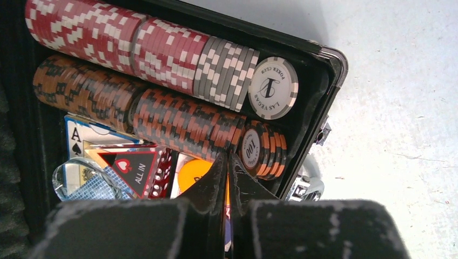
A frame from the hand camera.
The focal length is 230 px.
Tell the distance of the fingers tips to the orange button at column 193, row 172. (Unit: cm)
4.6 cm
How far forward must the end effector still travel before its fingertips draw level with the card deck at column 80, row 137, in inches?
1.4 in
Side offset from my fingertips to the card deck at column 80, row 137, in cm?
left 12.3 cm
